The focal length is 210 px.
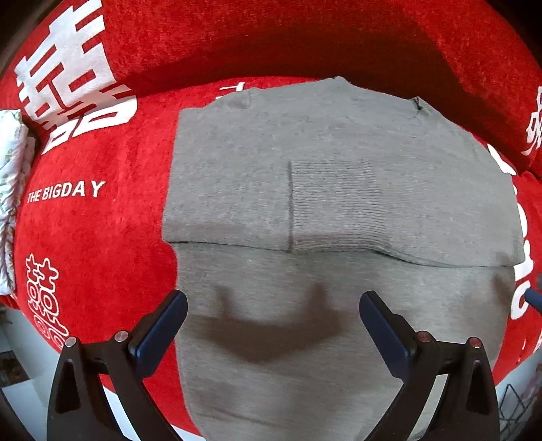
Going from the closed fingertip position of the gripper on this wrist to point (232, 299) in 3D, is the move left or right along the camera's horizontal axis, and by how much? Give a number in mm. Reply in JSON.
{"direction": "left", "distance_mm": 31}

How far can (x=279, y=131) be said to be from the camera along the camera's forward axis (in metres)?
0.19

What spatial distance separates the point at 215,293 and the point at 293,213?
0.296ft

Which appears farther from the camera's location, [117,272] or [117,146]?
[117,146]

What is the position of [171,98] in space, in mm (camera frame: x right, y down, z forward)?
(-156, -203, 251)

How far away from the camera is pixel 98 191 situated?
8.84 inches

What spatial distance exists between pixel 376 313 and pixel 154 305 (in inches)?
7.41

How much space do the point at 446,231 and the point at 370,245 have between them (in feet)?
0.32

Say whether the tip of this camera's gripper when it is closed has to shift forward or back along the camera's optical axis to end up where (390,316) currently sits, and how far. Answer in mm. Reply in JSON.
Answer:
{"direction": "back", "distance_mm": 50}

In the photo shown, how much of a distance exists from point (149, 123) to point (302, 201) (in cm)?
26.0

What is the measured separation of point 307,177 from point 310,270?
79 mm

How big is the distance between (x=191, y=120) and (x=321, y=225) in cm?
17.8

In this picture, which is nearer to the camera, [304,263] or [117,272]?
[304,263]

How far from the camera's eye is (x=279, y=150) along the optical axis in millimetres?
185

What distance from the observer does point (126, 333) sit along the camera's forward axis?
2.56 inches

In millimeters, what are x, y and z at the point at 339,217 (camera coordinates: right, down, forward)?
(56, -10, 167)

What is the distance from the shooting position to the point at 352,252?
0.16 meters

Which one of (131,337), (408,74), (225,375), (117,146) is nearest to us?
(131,337)

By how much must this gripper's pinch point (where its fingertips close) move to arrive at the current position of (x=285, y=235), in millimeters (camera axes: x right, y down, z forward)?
(11, -30, 34)

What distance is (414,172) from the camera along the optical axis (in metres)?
0.18

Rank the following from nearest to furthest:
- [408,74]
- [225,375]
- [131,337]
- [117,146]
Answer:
[131,337]
[225,375]
[408,74]
[117,146]

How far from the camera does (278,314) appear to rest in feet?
0.50

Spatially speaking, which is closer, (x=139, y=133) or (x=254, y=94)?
(x=254, y=94)

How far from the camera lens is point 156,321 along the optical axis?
0.08m

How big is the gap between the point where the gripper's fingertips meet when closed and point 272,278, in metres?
0.03

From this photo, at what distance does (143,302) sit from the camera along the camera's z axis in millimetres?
174

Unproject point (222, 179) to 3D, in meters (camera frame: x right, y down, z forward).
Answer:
(-0.044, -0.044, 0.177)
